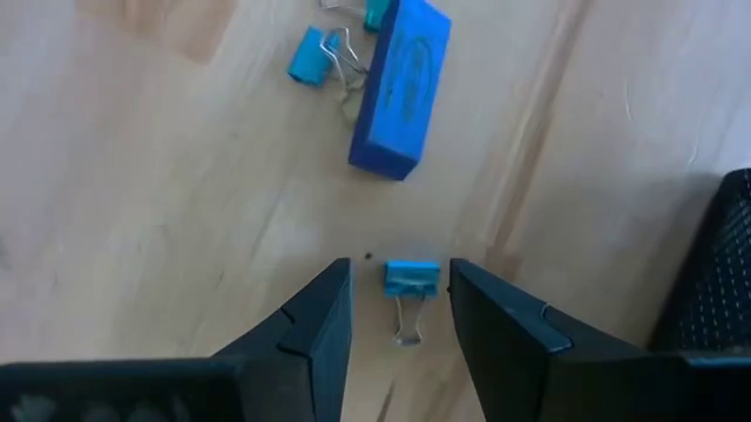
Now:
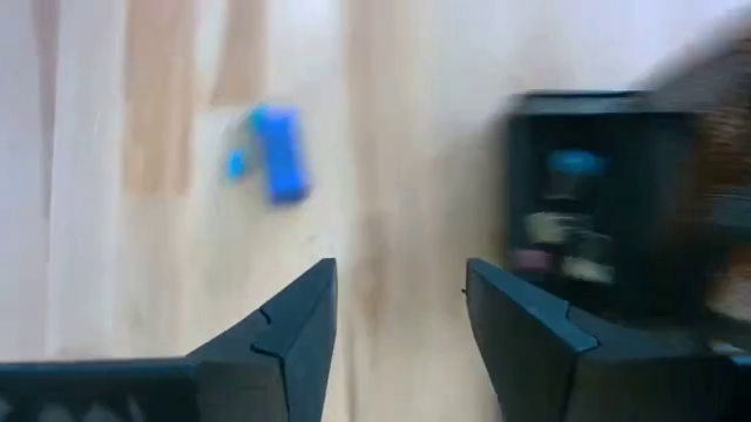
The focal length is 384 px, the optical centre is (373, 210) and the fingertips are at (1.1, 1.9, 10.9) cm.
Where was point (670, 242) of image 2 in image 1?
out of view
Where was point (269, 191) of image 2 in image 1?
[352, 132]
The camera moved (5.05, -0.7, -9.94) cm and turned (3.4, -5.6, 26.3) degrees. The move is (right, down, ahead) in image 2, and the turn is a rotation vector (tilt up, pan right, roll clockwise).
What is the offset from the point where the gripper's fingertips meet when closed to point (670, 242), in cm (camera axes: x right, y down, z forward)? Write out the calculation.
Match in image 1: out of view, so can't triangulate
Depth: about 16.3 cm
Right of the camera: about 12.8 cm
Down from the camera: about 1.4 cm
From the fingertips = (right, down, depth) - fingertips = (12.8, 1.4, 16.3) - (1.1, 1.9, 10.9) = (11.7, -0.5, 5.4) cm
Is that point where the fingertips would close? no
